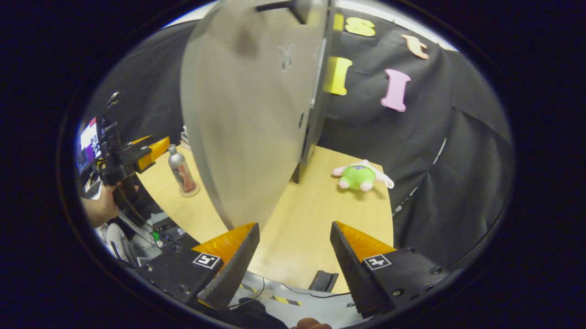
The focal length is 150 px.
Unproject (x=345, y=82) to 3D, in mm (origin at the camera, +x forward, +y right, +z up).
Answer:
(557, 244, 471)

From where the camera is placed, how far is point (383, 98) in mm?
530

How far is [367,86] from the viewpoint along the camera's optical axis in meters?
0.527

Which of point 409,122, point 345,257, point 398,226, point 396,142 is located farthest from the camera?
point 398,226

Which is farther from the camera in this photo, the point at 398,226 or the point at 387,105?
the point at 398,226

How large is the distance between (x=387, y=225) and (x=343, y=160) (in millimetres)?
391

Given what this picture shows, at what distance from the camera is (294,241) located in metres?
0.347

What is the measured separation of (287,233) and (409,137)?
0.761 meters

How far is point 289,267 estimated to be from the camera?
11.14 inches

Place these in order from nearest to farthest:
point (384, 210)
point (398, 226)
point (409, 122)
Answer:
point (384, 210) < point (409, 122) < point (398, 226)

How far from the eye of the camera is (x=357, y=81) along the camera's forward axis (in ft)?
1.748

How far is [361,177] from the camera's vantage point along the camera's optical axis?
0.465 meters

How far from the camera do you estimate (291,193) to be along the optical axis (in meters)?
0.484

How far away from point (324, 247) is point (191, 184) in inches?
20.20

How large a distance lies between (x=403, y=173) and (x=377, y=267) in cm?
87.2

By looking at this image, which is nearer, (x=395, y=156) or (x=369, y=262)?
(x=369, y=262)

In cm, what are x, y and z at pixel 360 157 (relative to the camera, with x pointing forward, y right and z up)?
(76.0, 36.7, 6.8)

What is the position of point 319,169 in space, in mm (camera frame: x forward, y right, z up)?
(597, 102, -6)

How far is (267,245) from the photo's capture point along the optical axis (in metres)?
0.332

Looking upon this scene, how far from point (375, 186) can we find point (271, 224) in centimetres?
44.8

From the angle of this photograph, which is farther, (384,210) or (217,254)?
(384,210)

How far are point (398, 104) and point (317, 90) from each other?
514mm

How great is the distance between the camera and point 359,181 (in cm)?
47.4
